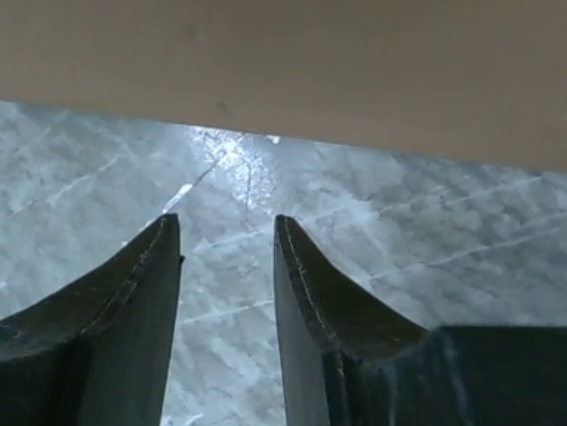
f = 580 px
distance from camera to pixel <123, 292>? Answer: 94 mm
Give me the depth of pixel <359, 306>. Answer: 90 mm
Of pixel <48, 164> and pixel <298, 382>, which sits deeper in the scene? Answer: pixel <48, 164>
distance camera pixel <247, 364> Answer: 250 mm
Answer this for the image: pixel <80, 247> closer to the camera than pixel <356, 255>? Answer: nope
